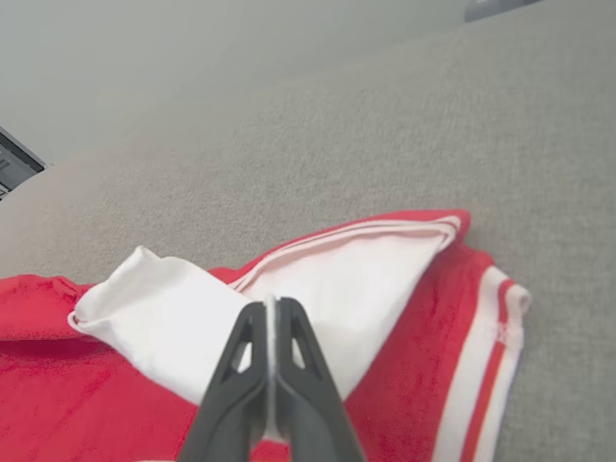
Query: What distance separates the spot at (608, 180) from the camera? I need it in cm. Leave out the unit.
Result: 16.1
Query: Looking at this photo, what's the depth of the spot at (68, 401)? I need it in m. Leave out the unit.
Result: 0.217
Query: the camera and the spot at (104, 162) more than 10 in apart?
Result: Yes
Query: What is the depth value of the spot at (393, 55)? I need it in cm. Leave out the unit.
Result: 30.4
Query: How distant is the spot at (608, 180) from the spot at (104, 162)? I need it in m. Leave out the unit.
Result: 0.430
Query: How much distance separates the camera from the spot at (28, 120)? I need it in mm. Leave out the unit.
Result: 912
